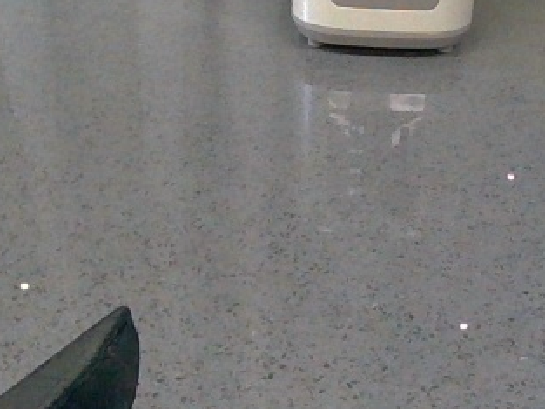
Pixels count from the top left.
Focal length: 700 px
Prompt: Please compute the straight-line distance between the surface at [70, 371] and the surface at [35, 408]. (in centimetres)
Response: roughly 0.7 cm

Prompt: Could you check which is nearer to the camera, the surface at [70, 371] or the surface at [347, 352]?
Response: the surface at [70, 371]

Prompt: checking depth order, the surface at [35, 408] or the surface at [300, 131] nearer the camera?
Response: the surface at [35, 408]

Prompt: Let me know the depth of the surface at [335, 232]. (in centimetres)
Response: roughly 36.5 cm

